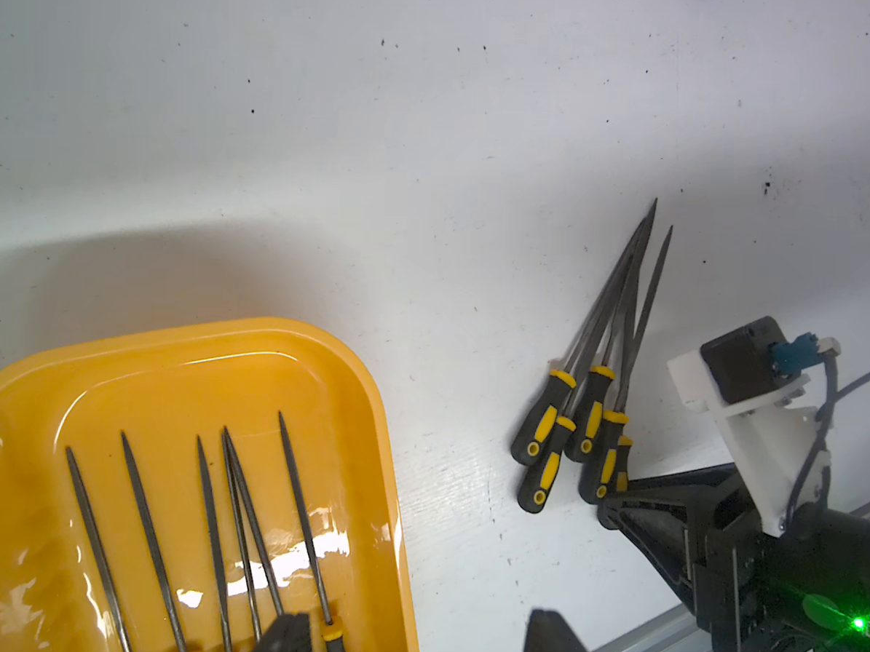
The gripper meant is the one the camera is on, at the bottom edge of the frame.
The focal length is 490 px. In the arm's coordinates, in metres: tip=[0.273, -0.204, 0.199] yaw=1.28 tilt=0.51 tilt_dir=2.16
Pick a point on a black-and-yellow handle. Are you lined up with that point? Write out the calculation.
Black-and-yellow handle: pixel (550, 405)
Where the gripper would land: (307, 426)
Gap right in the picture ≈ 0.152 m
Gap up in the picture ≈ 0.003 m
Picture right, in the arm's axes = (cos(yaw), sin(yaw)) = (cos(1.28), sin(1.28)) = (0.287, 0.958)
Picture up, in the arm's axes = (-sin(yaw), cos(yaw)) = (-0.958, 0.287)
Move = gap right × picture right + gap up × picture up = 0.152 × (0.287, 0.958) + 0.003 × (-0.958, 0.287) = (0.041, 0.146) m
New position = tip + move = (0.273, -0.204) + (0.041, 0.146) = (0.314, -0.058) m
Length of the move = √(0.041² + 0.146²) = 0.152 m
Lined up (within 0.02 m)? 0.152 ≥ 0.02, so no
